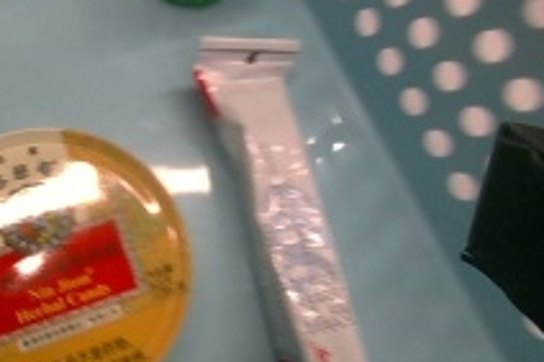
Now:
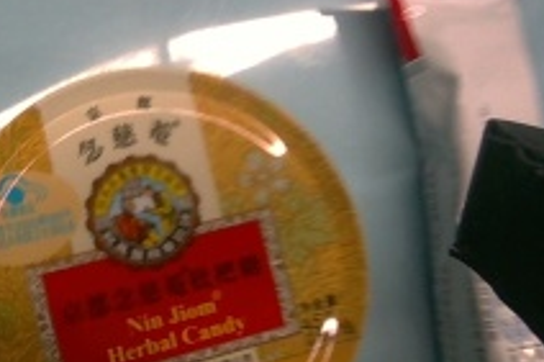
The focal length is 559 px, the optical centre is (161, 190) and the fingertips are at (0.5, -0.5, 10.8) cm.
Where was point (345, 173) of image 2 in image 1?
[171, 187]
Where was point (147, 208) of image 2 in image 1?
[38, 217]
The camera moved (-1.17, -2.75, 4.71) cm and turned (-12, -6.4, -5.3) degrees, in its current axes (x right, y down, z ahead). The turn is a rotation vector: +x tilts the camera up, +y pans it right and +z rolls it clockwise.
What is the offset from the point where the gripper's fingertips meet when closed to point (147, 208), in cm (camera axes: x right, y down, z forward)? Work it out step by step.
In image 1: (38, 217)
Lens distortion: small
Without the rotation = (38, 217) rotated by (12, 6.4, 5.3) degrees = (105, 91)
Shift in y = 91 - 208 = -117 px
Pixels from centre = 91 - 190 = -99 px
Depth = (focal length * move down - pixels from centre * move ahead) / shift = (559 * (-2.75) - (-99) * 4.71) / (-117) = (-1537.25 - (-466.29)) / (-117) = -1070.96 / (-117) = 9.2 cm
Right of the camera = (x - centre x) * depth / focal length = (147 - 161) * 9.2 / 559 = -0.2 cm
Down from the camera = (y - centre y) * depth / focal length = (208 - 190) * 9.2 / 559 = 0.3 cm
Offset = (right, down, depth) - fingertips = (-0.2, 0.3, 9.2) - (0.5, -0.5, 10.8) = (-0.7, 0.8, -1.6) cm
Would the fingertips close on that exact spot? yes
